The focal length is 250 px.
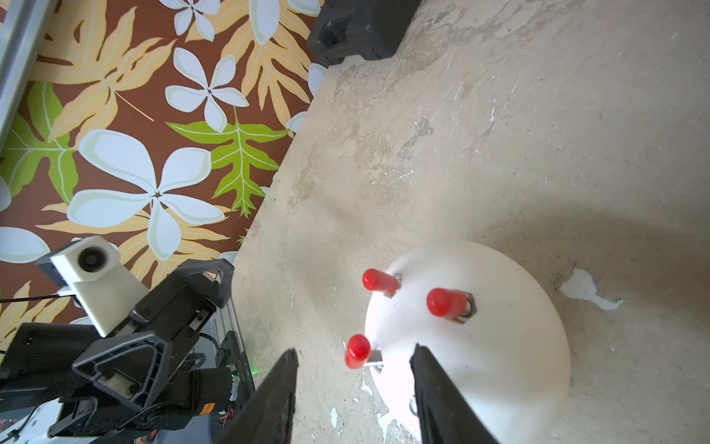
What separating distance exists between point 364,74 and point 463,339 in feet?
1.473

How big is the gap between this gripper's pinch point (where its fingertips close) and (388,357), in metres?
0.045

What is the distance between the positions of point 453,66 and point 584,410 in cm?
33.4

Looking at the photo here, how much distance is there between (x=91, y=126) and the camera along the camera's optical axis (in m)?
0.435

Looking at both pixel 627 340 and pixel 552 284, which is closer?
pixel 627 340

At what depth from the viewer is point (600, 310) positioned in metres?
0.166

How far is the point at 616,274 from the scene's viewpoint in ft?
0.543

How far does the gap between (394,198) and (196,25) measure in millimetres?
485

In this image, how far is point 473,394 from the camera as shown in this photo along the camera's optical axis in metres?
0.110

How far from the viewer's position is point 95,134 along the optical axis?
441 millimetres

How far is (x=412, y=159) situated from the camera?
31.6 cm

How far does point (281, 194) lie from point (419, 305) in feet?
1.536

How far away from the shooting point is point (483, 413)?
109 mm

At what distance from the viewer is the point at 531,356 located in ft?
0.365

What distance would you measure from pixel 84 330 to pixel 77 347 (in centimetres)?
1.8

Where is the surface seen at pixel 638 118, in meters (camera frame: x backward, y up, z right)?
(-0.181, 0.070, 0.207)

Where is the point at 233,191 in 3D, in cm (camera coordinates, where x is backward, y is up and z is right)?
(-61.3, 6.8, -29.5)

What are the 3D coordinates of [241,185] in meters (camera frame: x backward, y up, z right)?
(-0.619, 0.083, -0.279)

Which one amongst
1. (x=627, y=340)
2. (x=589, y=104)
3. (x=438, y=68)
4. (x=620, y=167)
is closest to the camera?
(x=627, y=340)

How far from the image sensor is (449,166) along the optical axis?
27.6 cm

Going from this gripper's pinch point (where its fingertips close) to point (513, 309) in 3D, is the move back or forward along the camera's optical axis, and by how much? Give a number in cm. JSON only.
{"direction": "forward", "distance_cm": 2.3}

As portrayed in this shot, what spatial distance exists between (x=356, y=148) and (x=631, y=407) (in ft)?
1.211

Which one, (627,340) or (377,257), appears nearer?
(627,340)

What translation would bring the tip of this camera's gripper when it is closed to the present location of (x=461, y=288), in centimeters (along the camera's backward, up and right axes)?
(-3.2, 1.9, 5.4)

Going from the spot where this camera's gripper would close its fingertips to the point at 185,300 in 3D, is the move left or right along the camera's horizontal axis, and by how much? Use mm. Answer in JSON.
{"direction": "left", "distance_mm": 184}

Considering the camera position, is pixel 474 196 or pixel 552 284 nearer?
pixel 552 284

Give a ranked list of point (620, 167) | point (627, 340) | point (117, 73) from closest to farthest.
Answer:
point (627, 340) < point (620, 167) < point (117, 73)
